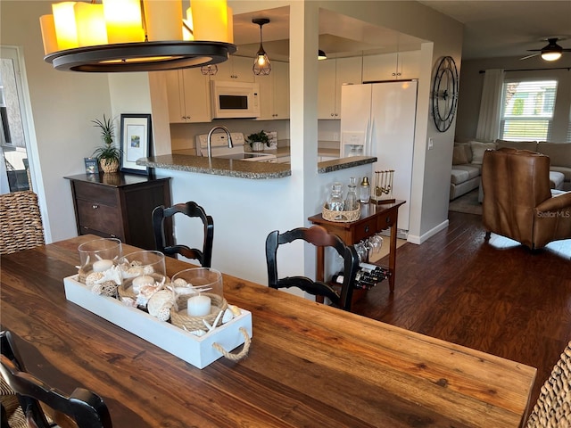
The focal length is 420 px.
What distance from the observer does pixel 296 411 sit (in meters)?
0.97

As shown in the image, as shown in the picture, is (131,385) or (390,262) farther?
(390,262)

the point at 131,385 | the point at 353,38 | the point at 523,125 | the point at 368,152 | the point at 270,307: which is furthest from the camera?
the point at 523,125

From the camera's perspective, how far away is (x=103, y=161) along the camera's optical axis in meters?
3.55

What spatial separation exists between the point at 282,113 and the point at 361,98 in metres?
1.64

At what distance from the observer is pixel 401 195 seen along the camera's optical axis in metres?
4.66

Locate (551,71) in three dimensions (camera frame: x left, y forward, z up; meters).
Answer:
(-4.50, 7.12, 2.41)

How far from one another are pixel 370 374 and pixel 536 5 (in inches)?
161

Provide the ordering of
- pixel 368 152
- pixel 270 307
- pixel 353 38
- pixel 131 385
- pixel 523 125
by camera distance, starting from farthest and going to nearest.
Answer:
pixel 523 125 > pixel 368 152 > pixel 353 38 > pixel 270 307 > pixel 131 385

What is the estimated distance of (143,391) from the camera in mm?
1043

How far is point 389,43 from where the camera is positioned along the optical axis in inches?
164

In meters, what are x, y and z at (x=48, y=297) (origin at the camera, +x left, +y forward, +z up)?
(0.88, 1.57, -0.31)

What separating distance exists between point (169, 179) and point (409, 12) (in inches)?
99.1

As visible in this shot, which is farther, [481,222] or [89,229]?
[481,222]

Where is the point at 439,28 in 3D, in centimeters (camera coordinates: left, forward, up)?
(-154, 420, 186)

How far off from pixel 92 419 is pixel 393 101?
4.31 metres

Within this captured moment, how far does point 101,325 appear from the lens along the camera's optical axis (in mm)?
1361

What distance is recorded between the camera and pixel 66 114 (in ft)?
11.1

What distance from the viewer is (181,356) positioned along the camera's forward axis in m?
1.17

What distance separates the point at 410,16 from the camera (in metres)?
3.66

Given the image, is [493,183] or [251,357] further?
[493,183]

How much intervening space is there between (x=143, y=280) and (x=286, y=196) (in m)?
1.57

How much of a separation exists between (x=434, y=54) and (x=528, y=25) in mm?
1431
